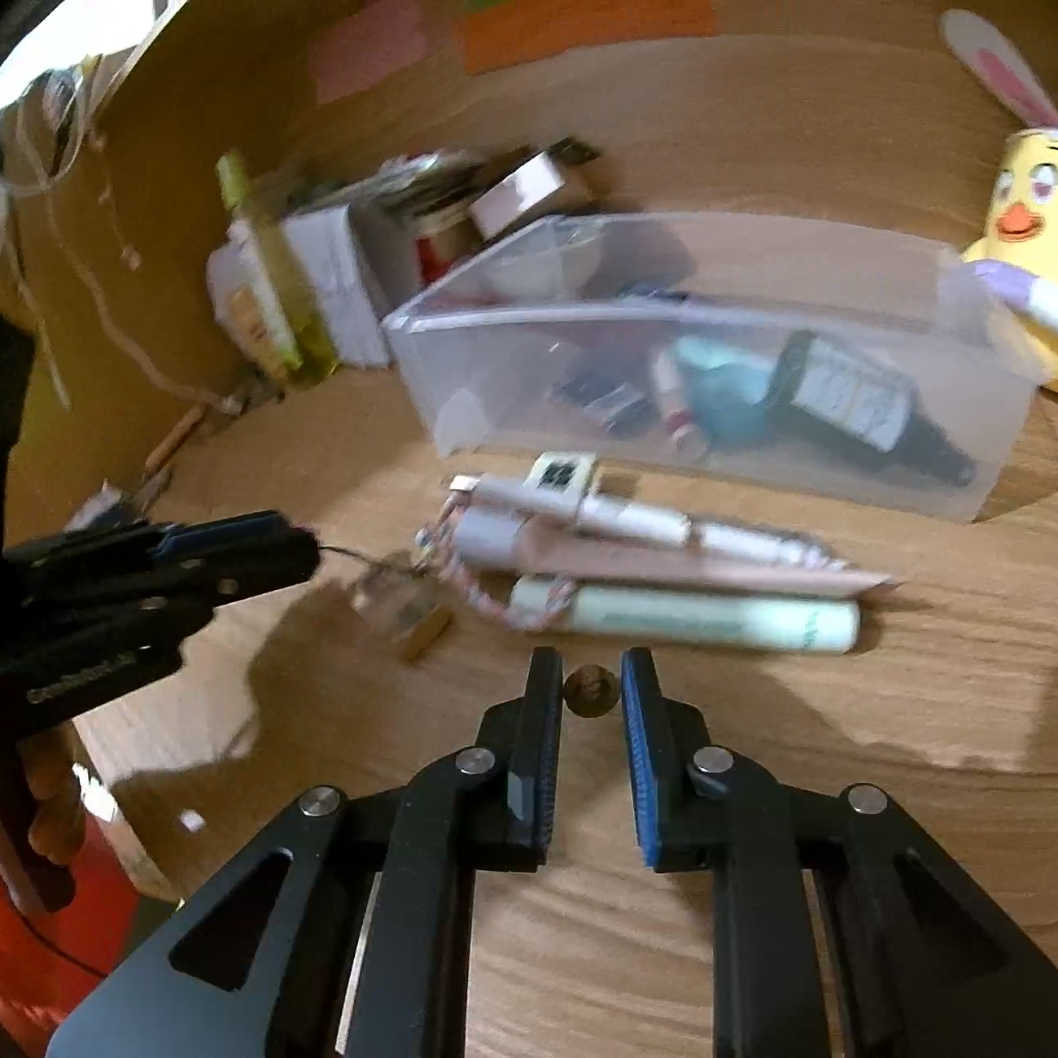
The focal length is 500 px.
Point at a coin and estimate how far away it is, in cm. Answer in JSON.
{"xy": [591, 690], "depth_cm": 11.7}
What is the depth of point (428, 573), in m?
0.191
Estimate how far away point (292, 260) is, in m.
0.300
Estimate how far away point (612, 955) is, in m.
0.093
